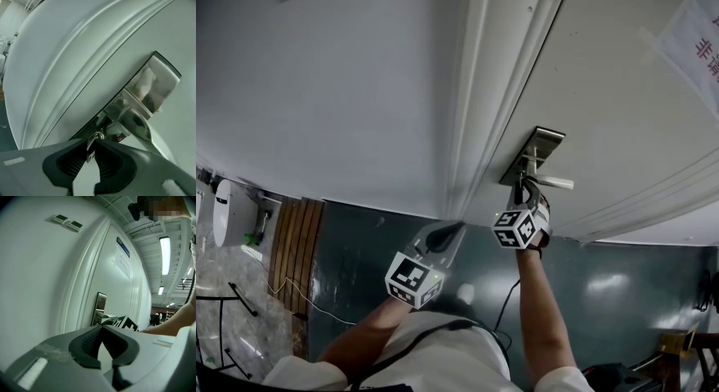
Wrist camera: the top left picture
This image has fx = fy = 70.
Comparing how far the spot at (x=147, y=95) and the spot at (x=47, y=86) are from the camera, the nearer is the spot at (x=147, y=95).
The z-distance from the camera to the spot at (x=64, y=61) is 14.7 cm.
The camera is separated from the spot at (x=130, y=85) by 11.2 cm.
